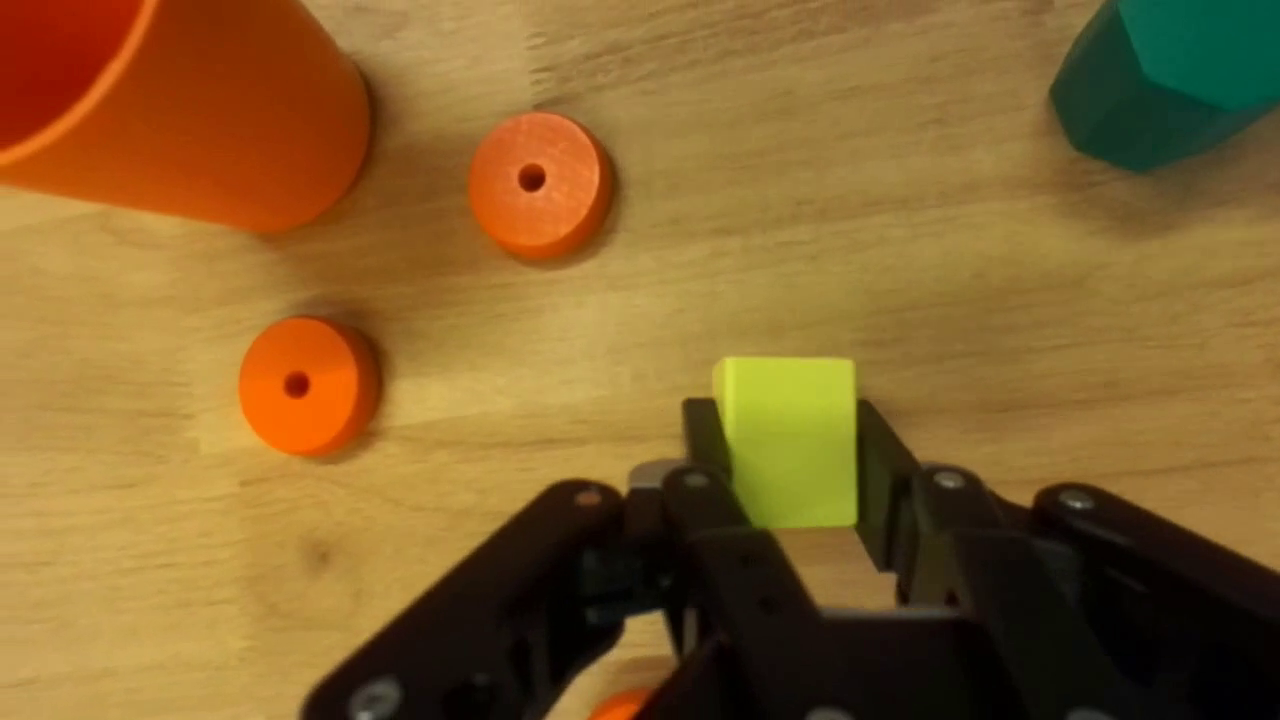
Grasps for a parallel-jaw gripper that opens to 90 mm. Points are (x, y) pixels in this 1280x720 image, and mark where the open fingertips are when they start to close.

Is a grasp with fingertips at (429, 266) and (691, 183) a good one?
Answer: No

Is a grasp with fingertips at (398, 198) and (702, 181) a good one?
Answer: No

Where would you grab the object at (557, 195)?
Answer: [[546, 349], [548, 37]]

